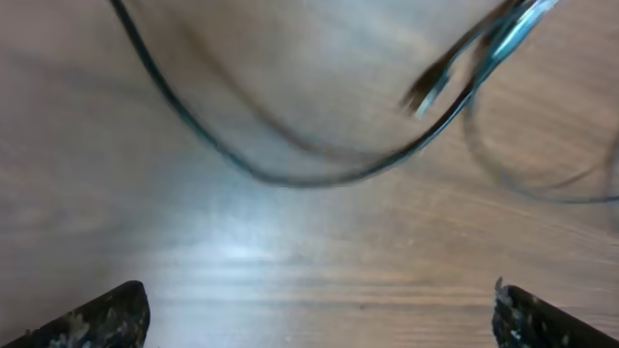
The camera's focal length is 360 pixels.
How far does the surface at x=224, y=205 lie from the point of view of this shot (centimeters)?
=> I'd say 23.5 cm.
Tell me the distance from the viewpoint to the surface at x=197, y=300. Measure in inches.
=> That's 10.5 in.
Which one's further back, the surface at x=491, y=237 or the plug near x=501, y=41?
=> The surface at x=491, y=237 is the farther one.
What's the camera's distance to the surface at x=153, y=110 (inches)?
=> I'd estimate 8.0 in.
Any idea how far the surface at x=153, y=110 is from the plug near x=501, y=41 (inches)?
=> Looks like 8.0 in.
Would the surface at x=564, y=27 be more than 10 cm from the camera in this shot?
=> Yes.
